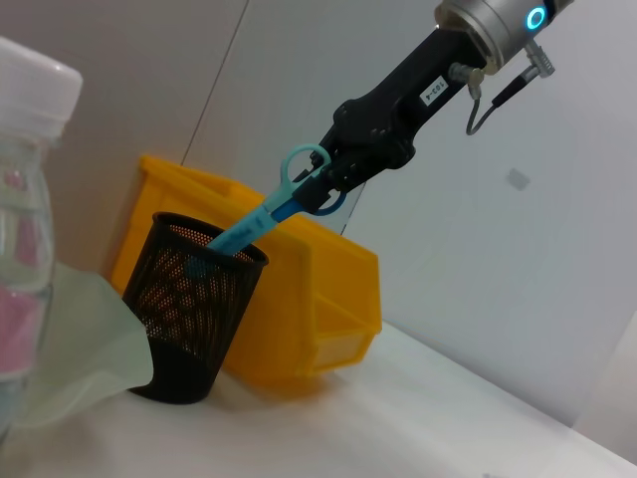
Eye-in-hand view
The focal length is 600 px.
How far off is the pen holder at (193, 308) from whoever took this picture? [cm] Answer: approx. 38.5 cm
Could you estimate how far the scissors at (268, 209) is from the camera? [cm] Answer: approx. 39.8 cm
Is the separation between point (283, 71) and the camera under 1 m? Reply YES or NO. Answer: YES
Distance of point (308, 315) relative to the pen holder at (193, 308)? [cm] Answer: approx. 9.4 cm
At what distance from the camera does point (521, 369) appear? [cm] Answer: approx. 82.7 cm
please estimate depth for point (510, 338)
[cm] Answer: approx. 83.5 cm
